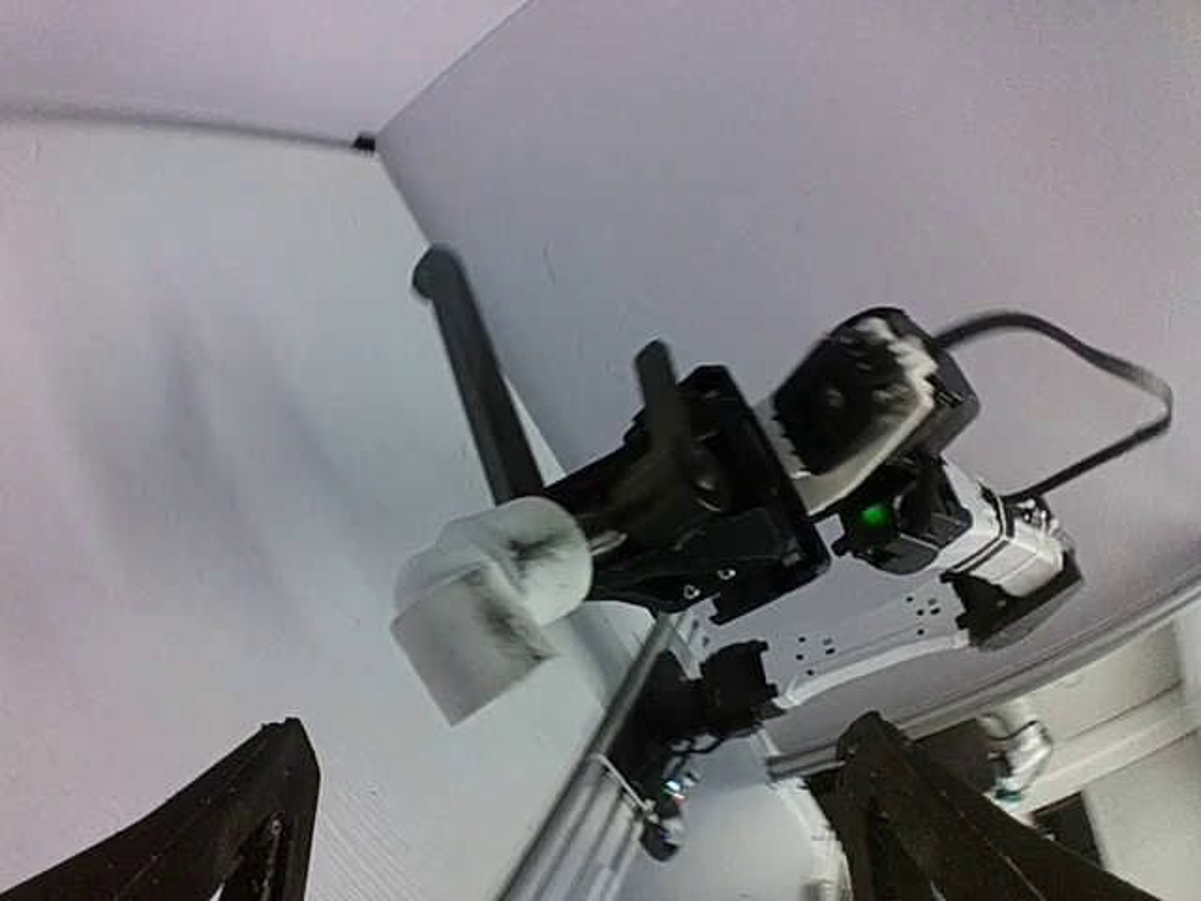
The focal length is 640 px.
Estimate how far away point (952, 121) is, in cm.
54.5
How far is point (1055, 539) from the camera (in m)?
0.427
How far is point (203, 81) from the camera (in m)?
0.488
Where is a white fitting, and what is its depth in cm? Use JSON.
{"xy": [479, 601], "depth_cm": 16.3}
